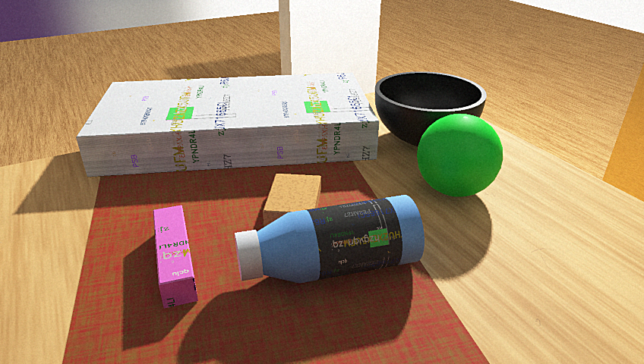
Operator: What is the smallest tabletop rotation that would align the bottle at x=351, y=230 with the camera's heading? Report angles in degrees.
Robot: 75°
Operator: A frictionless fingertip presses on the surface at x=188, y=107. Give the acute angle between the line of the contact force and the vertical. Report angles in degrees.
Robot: 0°
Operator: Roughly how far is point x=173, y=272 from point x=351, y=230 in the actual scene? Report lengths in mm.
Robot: 110 millimeters
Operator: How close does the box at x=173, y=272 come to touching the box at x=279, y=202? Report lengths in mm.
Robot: 56 millimeters
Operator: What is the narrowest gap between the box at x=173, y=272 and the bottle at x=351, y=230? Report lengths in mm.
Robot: 27 millimeters
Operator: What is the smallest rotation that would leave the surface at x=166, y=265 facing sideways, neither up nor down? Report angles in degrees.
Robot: 90°
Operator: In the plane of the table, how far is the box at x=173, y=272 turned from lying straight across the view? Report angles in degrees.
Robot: 71°
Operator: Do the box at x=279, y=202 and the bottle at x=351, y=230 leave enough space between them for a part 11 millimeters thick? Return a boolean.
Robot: true
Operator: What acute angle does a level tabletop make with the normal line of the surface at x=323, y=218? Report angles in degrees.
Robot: 79°
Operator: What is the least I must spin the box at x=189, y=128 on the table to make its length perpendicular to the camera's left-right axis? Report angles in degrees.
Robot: 82°
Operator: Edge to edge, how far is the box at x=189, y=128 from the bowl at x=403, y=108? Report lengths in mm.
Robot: 6 millimeters
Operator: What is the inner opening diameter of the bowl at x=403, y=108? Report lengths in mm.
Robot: 96 millimeters
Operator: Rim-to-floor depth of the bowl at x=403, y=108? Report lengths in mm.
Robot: 43 millimeters
